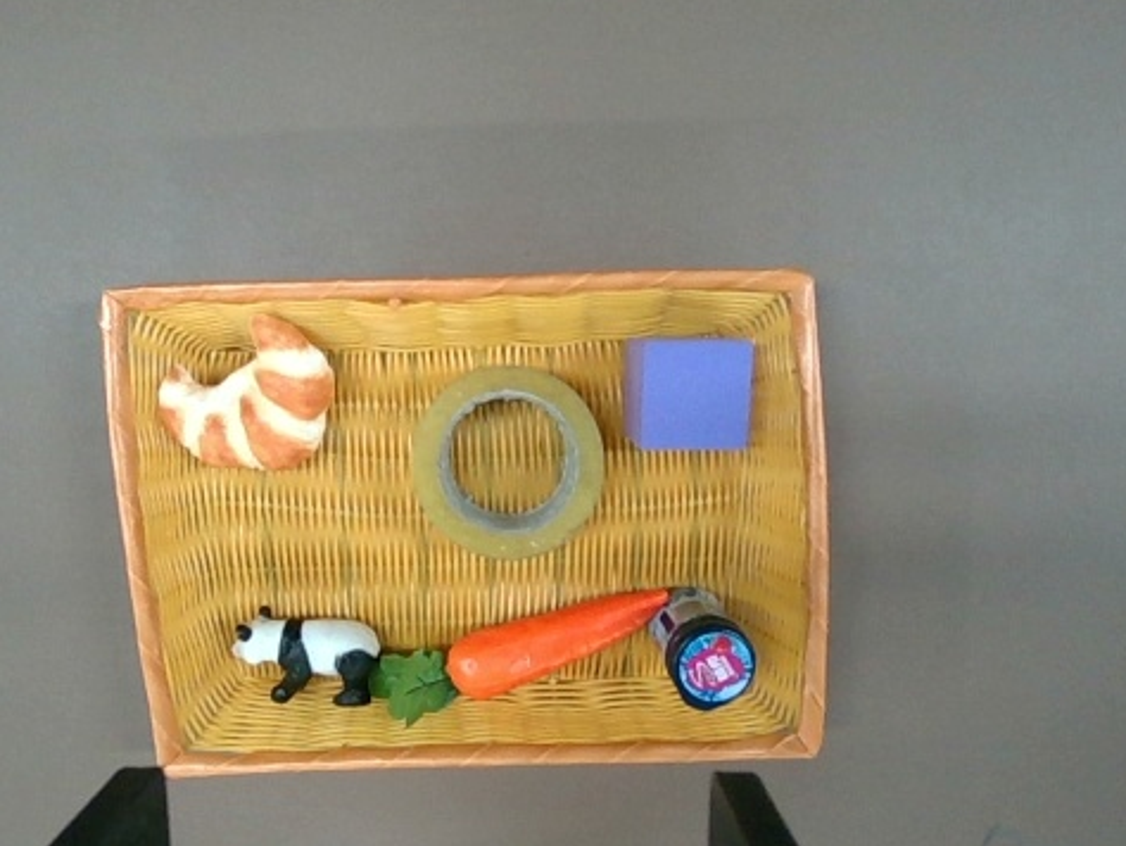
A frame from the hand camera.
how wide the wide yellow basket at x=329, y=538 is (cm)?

Looks like 27.9 cm.

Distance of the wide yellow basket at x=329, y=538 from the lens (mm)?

585 mm, roughly.

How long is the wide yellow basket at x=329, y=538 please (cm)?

Probably 39.8 cm.

